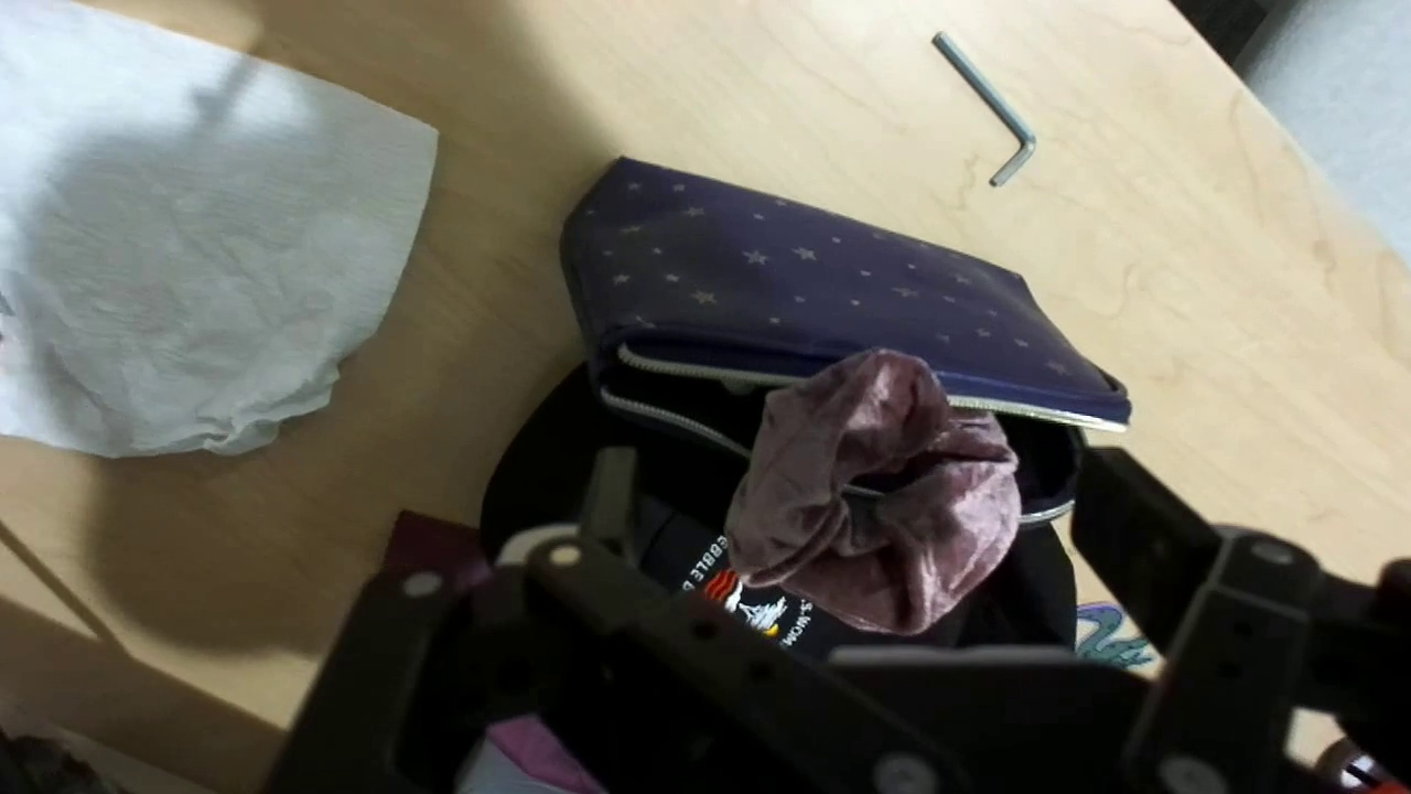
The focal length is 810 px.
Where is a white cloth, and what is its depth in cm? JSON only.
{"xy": [213, 180], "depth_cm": 29.7}
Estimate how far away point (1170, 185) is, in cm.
32.1
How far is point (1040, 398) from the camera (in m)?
0.227
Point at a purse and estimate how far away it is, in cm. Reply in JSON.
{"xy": [736, 285], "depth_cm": 23.7}
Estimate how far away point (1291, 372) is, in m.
0.359
